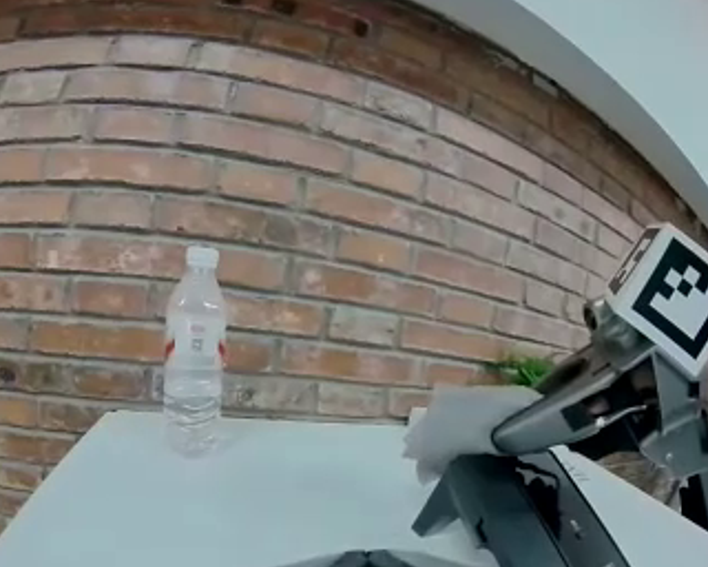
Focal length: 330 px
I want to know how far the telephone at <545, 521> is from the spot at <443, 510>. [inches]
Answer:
The vector from the telephone at <545, 521> to the spot at <443, 510> has a length of 3.3 inches.
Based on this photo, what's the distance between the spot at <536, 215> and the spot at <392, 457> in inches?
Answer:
The spot at <392, 457> lies at a distance from the spot at <536, 215> of about 20.3 inches.
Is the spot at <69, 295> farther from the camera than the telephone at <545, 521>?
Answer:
Yep.
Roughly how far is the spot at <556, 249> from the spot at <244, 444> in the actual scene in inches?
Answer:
The distance from the spot at <556, 249> to the spot at <244, 444> is 26.1 inches.
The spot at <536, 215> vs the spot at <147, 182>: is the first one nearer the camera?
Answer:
Nope.
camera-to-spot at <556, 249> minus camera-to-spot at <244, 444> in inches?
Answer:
Relative to the camera, the spot at <556, 249> is deeper than the spot at <244, 444> by 10.0 inches.
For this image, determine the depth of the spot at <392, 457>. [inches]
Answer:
Measured from the camera, the spot at <392, 457> is 16.0 inches away.
